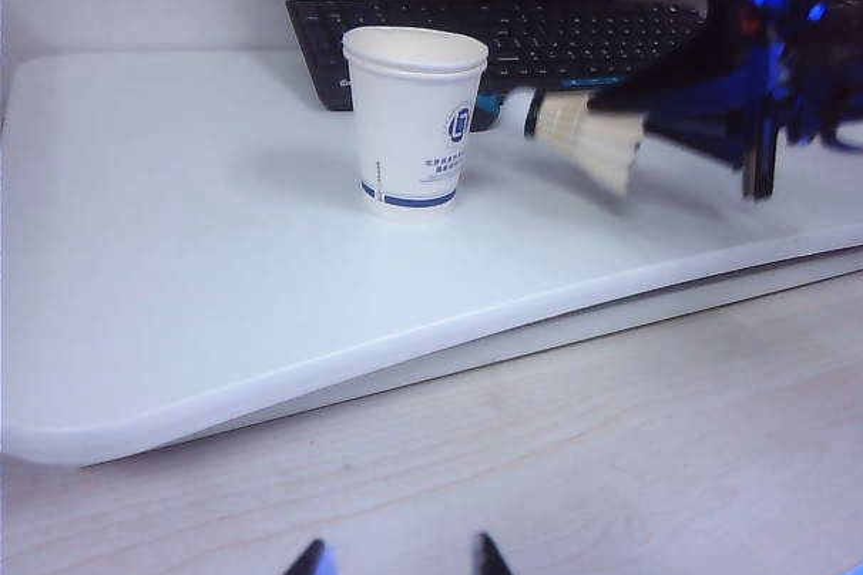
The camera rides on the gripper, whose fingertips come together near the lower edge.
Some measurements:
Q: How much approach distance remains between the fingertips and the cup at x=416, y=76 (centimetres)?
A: 25.2 cm
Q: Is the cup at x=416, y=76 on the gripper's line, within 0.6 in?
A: no
